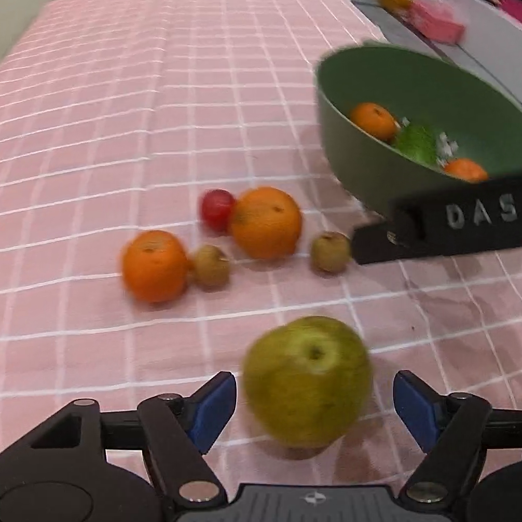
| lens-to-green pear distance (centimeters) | 15.1 |
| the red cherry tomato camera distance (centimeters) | 24.8 |
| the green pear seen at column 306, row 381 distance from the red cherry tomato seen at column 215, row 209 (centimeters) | 14.6 |
